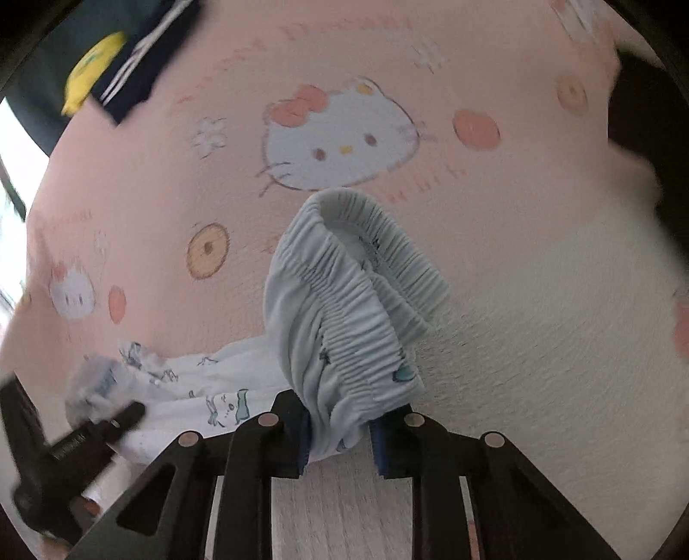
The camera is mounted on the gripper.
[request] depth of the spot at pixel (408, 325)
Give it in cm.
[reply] about 8.8cm
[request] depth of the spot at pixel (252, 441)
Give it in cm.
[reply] about 6.6cm
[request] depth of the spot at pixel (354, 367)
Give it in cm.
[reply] about 8.0cm
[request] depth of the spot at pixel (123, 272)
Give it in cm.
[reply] about 34.1cm
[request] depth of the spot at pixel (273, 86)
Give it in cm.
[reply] about 26.3cm
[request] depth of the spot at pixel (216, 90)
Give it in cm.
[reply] about 25.6cm
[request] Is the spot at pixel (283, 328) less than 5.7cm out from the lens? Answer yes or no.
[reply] no
